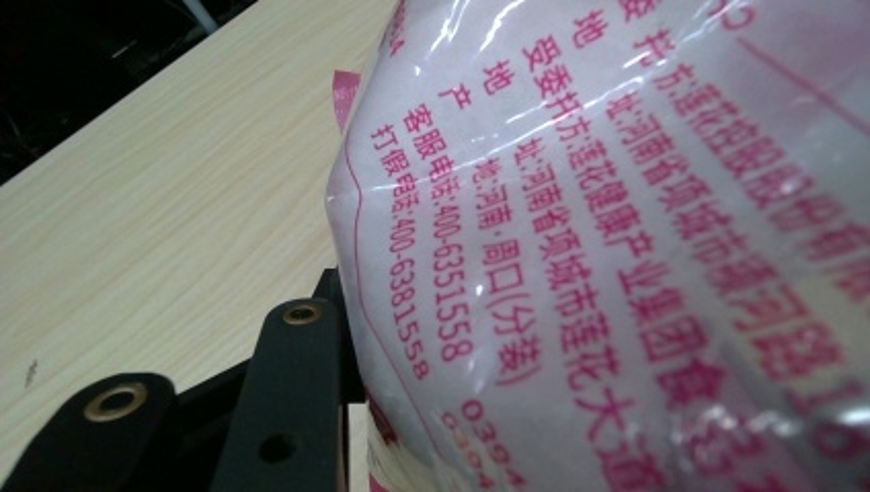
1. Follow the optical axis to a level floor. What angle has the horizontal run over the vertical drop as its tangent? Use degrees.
35 deg
